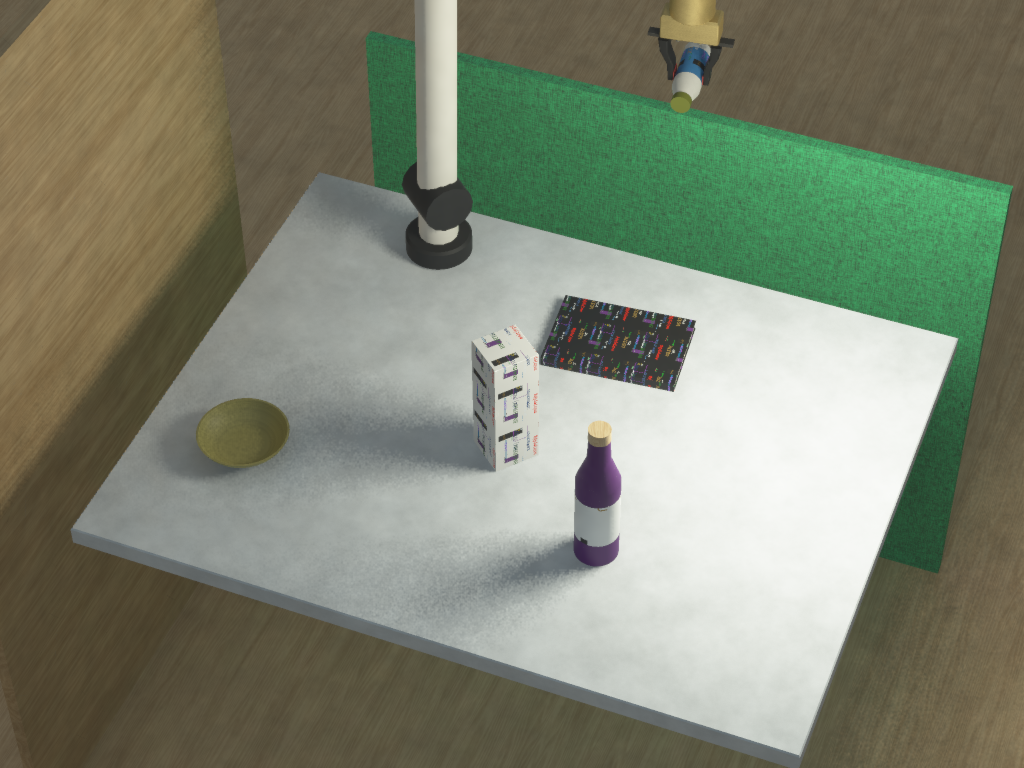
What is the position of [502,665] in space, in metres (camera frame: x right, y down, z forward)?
(-0.012, 0.357, 3.006)

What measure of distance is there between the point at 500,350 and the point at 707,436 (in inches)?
13.60

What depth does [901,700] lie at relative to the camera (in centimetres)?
390.1

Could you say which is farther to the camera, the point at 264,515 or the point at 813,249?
the point at 813,249

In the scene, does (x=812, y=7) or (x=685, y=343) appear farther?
(x=812, y=7)

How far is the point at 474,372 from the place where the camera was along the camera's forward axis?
3.169m

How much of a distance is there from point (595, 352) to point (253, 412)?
0.492m

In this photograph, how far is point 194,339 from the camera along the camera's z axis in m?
3.788

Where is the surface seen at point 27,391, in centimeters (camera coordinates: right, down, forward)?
(-67.2, 1.0, 328.6)

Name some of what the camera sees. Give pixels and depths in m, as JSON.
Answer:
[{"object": "box", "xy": [505, 397], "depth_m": 3.140}]

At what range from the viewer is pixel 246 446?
3264 mm

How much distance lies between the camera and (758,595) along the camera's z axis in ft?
10.103

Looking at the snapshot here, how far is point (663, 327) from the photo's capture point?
340.7cm

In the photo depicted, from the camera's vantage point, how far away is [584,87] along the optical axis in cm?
365.4

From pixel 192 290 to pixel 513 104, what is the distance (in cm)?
58.3

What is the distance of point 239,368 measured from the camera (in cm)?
337.6

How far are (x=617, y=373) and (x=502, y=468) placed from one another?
0.235 metres

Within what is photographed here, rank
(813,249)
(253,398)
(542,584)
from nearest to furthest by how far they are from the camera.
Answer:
(542,584) < (253,398) < (813,249)
